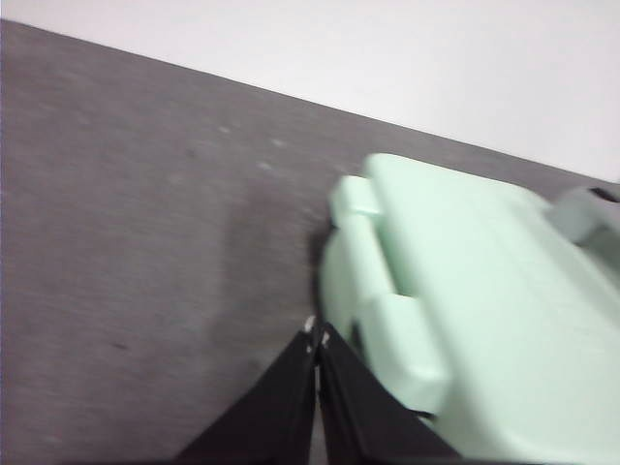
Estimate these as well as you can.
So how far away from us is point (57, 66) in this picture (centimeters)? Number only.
51.3
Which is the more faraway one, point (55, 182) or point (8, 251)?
point (55, 182)
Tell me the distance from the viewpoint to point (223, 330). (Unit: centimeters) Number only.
26.8
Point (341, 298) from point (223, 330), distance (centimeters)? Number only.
7.5
